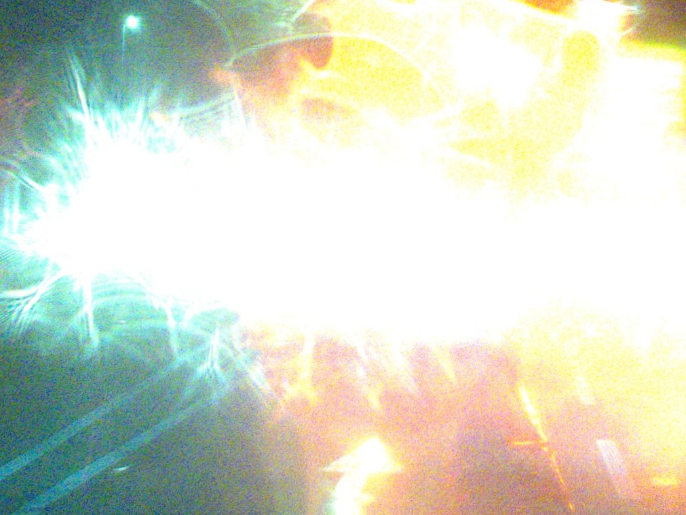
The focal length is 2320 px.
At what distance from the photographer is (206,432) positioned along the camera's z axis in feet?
51.7

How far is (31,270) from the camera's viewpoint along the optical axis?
4280 centimetres

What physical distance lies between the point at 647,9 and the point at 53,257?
28983 millimetres

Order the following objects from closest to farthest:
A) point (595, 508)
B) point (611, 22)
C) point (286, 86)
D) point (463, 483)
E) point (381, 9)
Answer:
point (595, 508) < point (463, 483) < point (286, 86) < point (381, 9) < point (611, 22)

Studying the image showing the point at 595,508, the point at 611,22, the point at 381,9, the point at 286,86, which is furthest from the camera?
the point at 611,22

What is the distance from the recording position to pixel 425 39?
47.1 metres

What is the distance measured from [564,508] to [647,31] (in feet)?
203

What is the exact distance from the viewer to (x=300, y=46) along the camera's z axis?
38919mm

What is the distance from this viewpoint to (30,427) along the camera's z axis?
16.1 meters

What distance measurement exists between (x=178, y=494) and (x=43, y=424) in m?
3.64

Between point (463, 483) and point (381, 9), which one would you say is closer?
point (463, 483)

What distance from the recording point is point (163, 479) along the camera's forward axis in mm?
13069

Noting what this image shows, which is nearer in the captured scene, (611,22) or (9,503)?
(9,503)

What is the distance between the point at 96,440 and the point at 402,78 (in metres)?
32.6

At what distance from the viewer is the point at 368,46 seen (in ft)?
155

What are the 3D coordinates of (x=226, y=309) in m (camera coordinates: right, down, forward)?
(-1.95, 0.87, 39.22)

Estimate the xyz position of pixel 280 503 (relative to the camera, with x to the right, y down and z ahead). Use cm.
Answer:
(-32, 126, 1208)

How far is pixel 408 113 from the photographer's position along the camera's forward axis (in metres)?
47.4

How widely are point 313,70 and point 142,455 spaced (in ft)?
110

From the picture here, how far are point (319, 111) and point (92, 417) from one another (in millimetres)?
31118

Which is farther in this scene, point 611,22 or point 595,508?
point 611,22

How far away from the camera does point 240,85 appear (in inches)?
1857

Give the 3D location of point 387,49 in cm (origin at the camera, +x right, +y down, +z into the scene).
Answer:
(91, -420, 4727)
